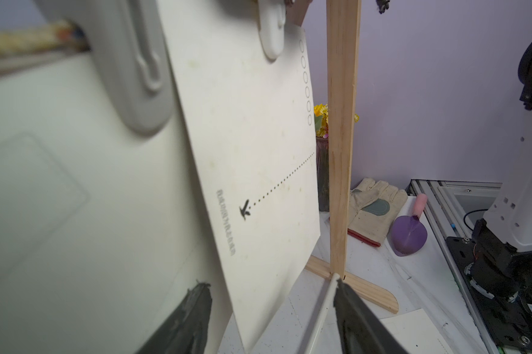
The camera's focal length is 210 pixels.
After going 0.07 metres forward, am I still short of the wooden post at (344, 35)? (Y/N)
Y

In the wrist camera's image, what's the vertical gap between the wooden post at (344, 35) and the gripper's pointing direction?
up by 0.113 metres

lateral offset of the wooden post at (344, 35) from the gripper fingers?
right by 0.062 metres

